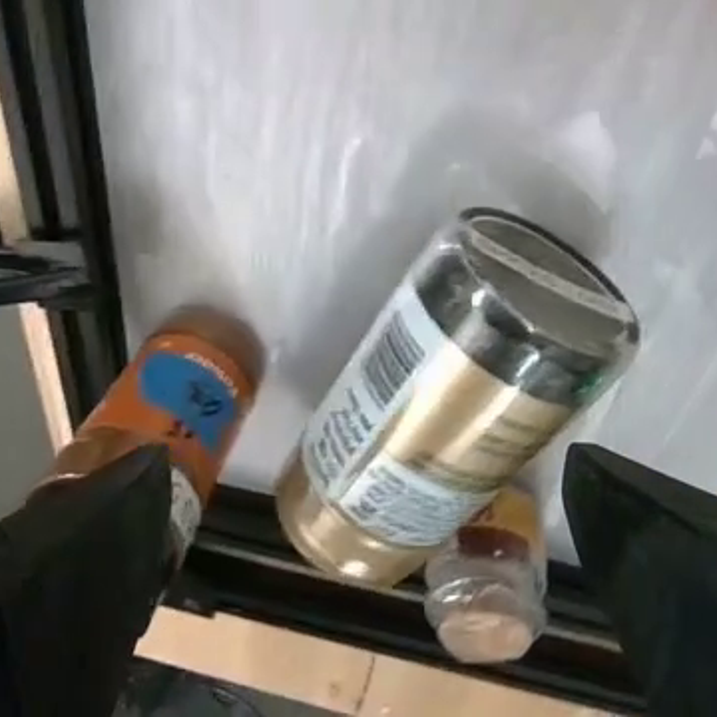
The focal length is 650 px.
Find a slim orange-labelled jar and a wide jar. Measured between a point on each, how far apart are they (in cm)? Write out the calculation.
Slim orange-labelled jar: pixel (182, 395), depth ≈ 19.8 cm
Wide jar: pixel (461, 431), depth ≈ 15.9 cm
Offset in the image plane ≈ 7.7 cm
Depth offset = 19.8 - 15.9 = 3.9 cm
Straight-line distance = √(offset in the image plane² + depth offset²) = √(7.7² + 3.9²) = 8.6 cm
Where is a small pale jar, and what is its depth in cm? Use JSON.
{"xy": [484, 596], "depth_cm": 20.8}
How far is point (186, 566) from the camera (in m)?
0.300
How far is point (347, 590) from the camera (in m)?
0.307
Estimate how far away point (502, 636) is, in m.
0.208
